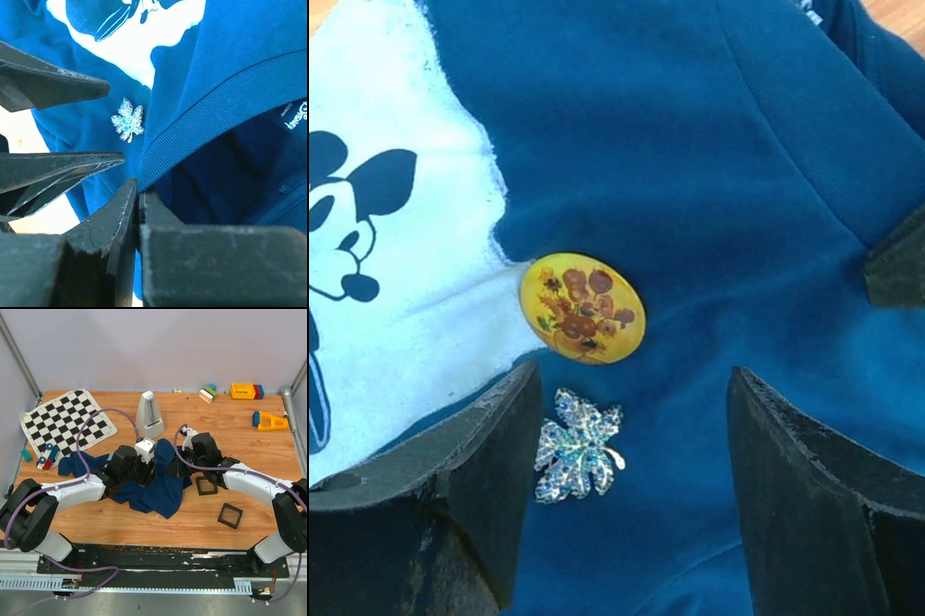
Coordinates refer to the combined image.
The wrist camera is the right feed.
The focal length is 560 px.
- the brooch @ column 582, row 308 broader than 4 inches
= no
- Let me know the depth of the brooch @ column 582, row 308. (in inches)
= 7.3
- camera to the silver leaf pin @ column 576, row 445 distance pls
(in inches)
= 7.7
